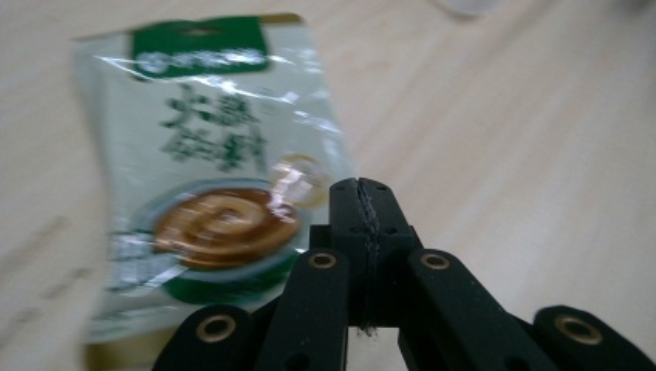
Pixel (588, 51) is how far from the camera? Answer: Around 0.229 m
Pixel (622, 186) is how far from the camera? Answer: Around 0.190 m
Pixel (183, 47) is how far from the camera? Answer: Around 0.184 m
Pixel (184, 132) is how far from the camera? Answer: Around 0.163 m
Pixel (169, 48) is how far from the camera? Answer: Around 0.182 m
